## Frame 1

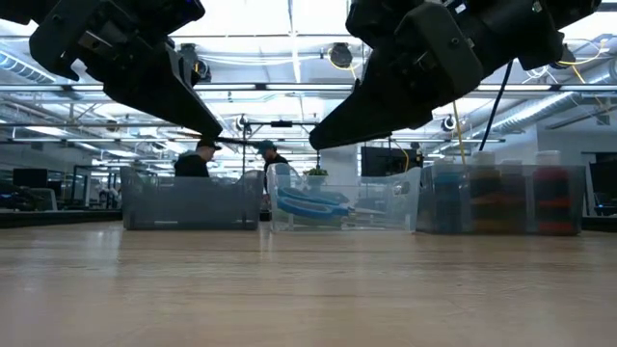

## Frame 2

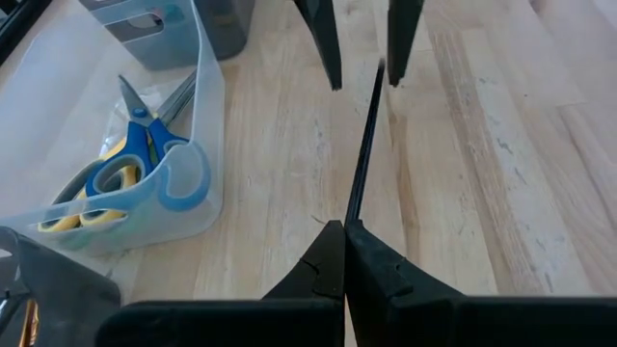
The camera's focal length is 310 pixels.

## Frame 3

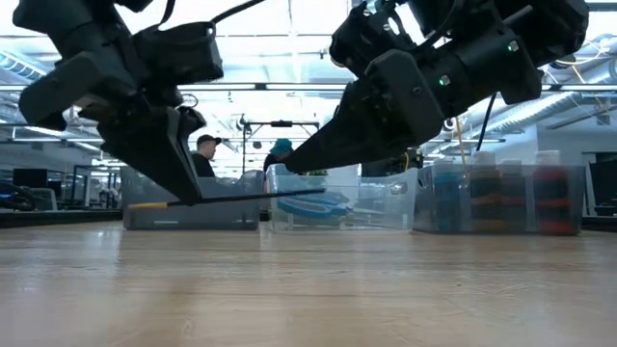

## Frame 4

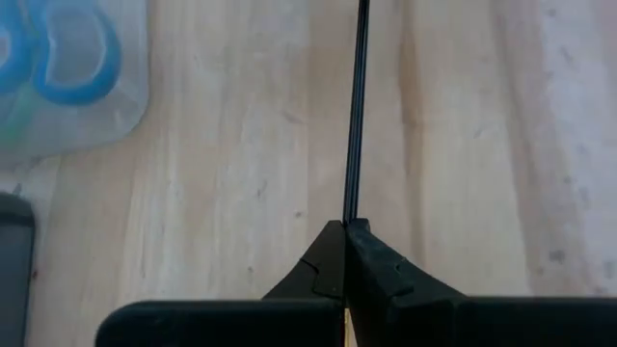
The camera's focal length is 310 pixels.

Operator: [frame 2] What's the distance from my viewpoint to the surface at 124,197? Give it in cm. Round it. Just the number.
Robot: 17
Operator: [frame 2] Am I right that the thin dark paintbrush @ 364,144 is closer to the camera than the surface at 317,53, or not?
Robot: Yep
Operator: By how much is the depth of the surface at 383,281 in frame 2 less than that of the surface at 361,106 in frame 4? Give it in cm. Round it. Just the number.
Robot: 10
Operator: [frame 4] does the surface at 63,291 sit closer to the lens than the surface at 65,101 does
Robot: Nope
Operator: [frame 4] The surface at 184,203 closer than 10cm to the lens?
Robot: Nope
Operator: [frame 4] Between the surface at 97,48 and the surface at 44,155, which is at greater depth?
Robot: surface at 44,155
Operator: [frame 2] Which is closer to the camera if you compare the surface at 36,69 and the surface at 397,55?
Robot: surface at 397,55
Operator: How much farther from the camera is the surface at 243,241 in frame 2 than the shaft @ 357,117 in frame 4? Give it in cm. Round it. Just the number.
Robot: 7
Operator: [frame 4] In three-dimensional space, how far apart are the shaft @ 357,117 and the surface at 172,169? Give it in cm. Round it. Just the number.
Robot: 10
